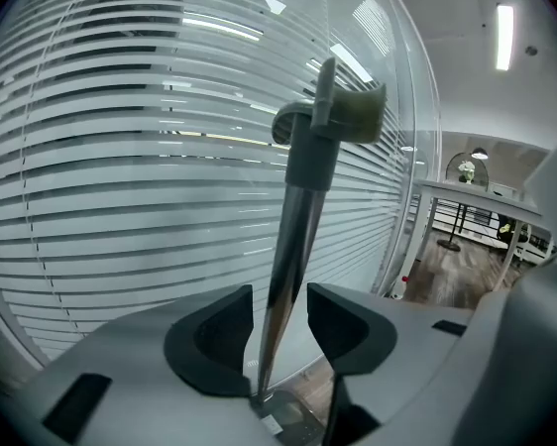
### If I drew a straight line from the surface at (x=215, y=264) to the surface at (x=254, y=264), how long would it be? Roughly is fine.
About 5 centimeters.

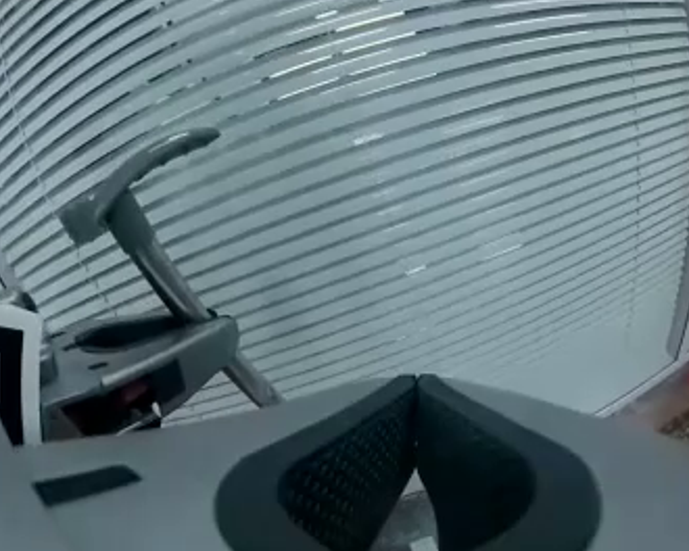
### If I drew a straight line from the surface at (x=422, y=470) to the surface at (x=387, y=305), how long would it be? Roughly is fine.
About 26 centimeters.

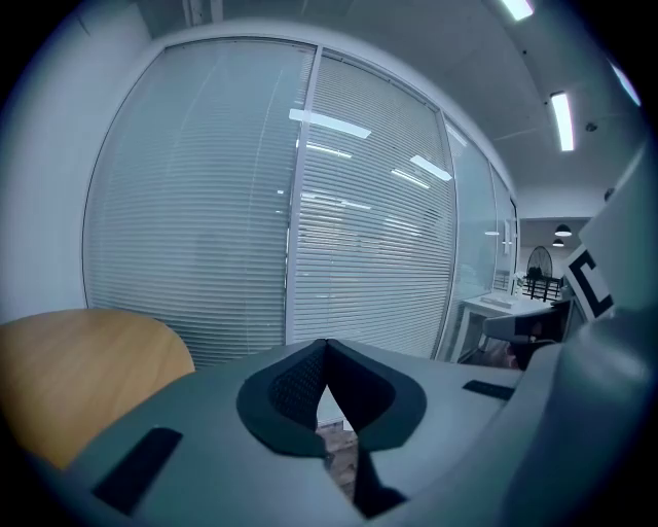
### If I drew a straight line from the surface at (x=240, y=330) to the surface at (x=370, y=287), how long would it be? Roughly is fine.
About 52 centimeters.

